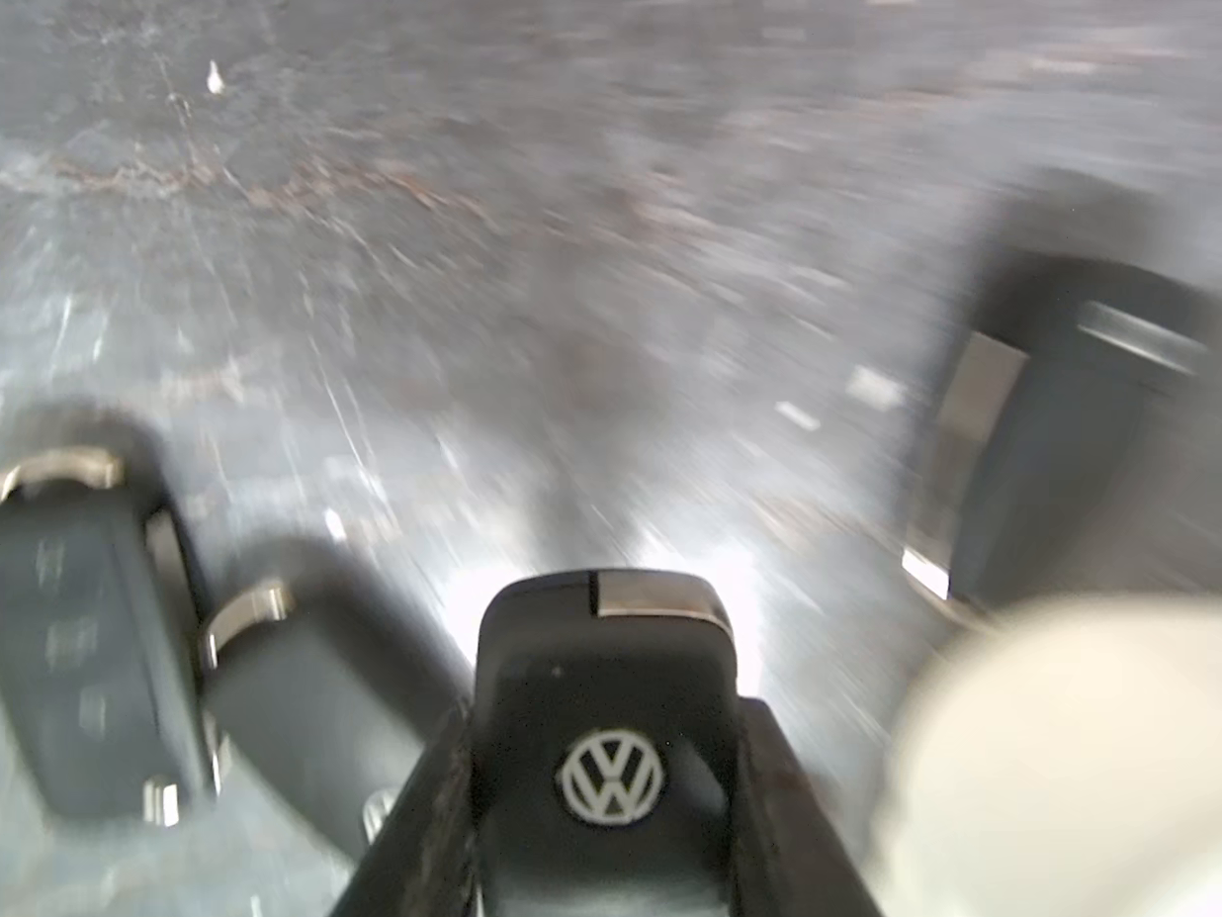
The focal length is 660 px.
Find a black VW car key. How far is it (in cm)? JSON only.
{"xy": [602, 663], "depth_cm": 7.6}
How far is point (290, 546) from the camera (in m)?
0.136
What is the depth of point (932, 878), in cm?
12.0
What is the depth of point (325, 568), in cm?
13.8
